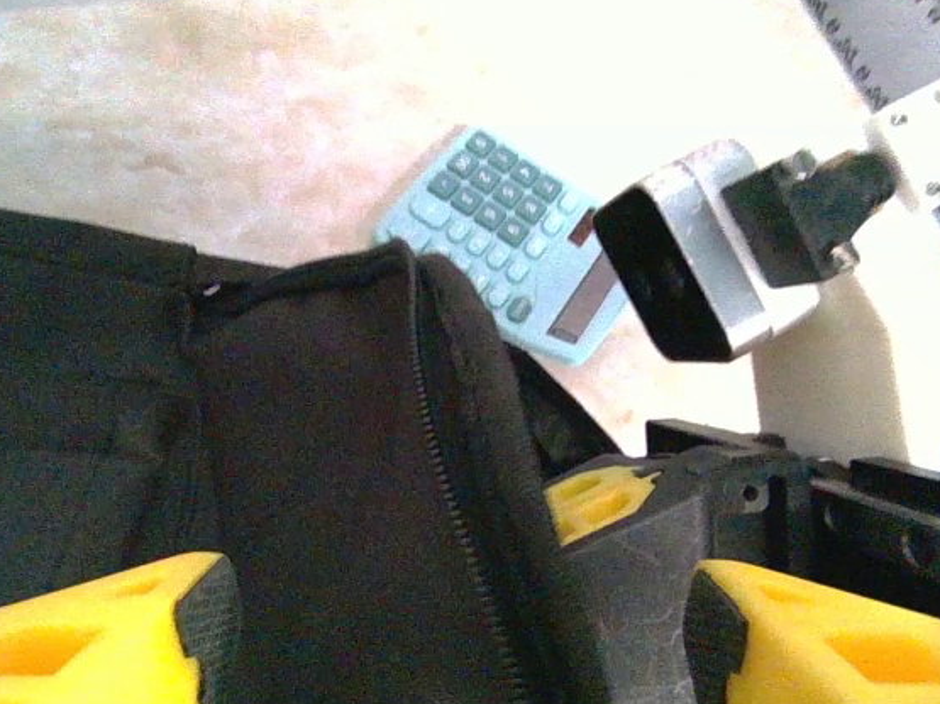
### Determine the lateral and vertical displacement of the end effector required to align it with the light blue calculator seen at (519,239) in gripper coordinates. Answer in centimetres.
right 3.4 / down 4.5

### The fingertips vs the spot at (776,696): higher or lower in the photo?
higher

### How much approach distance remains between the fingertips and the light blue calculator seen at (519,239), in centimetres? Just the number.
31.9

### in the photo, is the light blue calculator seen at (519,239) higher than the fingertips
yes

